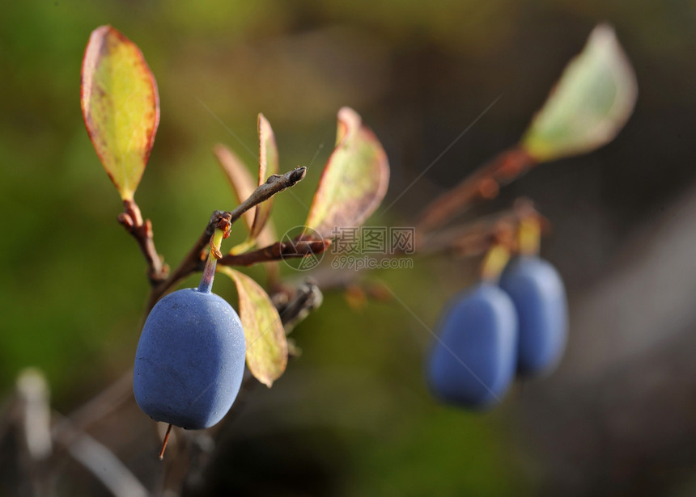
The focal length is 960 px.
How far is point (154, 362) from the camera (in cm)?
8.0
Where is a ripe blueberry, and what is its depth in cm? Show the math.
Location: (189, 360)
Edge pixels: (178, 424), (201, 292)
Size in pixels = √((201 - 178)² + (424 - 292)²) = 134 px
Physical size ≈ 1.1 cm
Distance = focal length · physical size / size in pixels = 960 · 1.1 / 134 = 7.9 cm
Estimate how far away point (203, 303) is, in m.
0.081
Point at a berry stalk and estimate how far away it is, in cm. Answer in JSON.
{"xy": [214, 254], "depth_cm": 7.9}
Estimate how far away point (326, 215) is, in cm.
9.2
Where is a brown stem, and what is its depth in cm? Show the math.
Location: (214, 221)
Edge pixels: (146, 309), (304, 167)
Size in pixels = √((304 - 146)² + (309 - 167)²) = 212 px
Physical size ≈ 1.7 cm
Distance = focal length · physical size / size in pixels = 960 · 1.7 / 212 = 7.7 cm
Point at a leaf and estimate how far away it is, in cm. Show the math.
Location: (120, 107)
Edge pixels: (108, 26), (131, 199)
Size in pixels = √((131 - 108)² + (199 - 26)²) = 175 px
Physical size ≈ 1.6 cm
Distance = focal length · physical size / size in pixels = 960 · 1.6 / 175 = 8.8 cm
